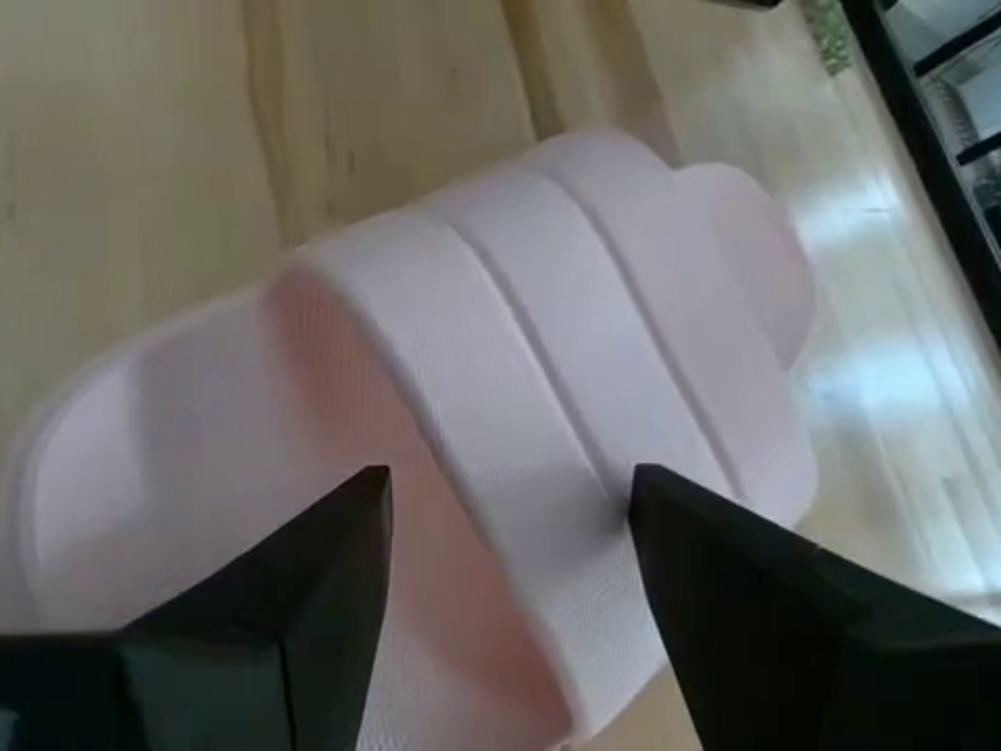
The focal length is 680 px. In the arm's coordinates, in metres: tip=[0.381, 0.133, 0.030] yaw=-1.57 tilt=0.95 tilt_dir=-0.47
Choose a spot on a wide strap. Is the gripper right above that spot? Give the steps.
Wide strap: pixel (549, 334)
Where the gripper would land: (523, 491)
Error right in the picture ~ -0.005 m, after correcting for the viewing angle (in raw pixels, the point is right of the landing spot)
Error up in the picture ~ 0.020 m
Picture right, in the arm's axes = (cos(yaw), sin(yaw)) = (cos(-1.57), sin(-1.57)) = (0.001, -1.000)
Picture up, in the arm's axes = (-sin(yaw), cos(yaw)) = (1.000, 0.001)
Move = error right * picture right + error up * picture up = -0.005 * (0.001, -1.000) + 0.020 * (1.000, 0.001) = (0.020, 0.005) m
Target = tip + move = (0.381, 0.133) + (0.020, 0.005) = (0.401, 0.138) m
Distance to move = sqrt(0.020**2 + 0.005**2) = 0.021 m
Lined up (within 0.02 m)? 0.021 >= 0.02, so no
